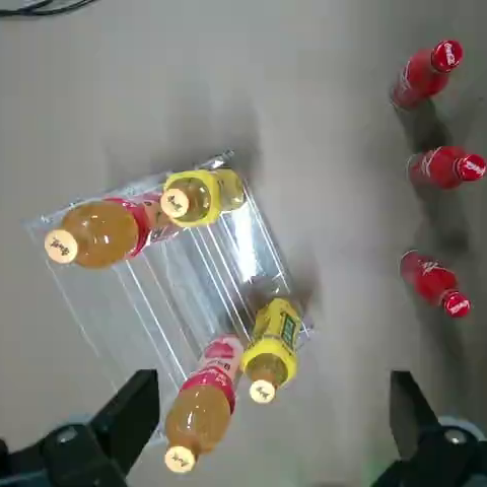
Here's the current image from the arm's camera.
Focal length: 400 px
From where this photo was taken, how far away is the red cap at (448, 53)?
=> About 15.0 inches.
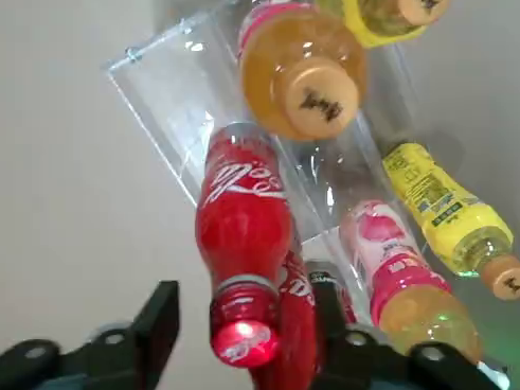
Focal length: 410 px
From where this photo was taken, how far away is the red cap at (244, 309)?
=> About 6.0 inches.
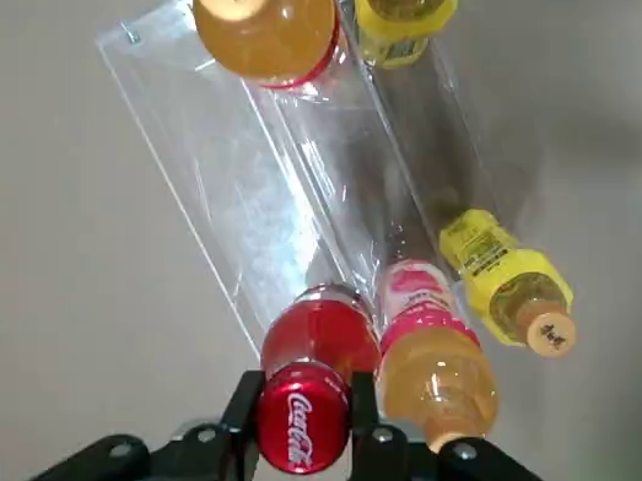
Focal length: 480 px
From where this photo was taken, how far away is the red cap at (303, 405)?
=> About 4.8 inches.
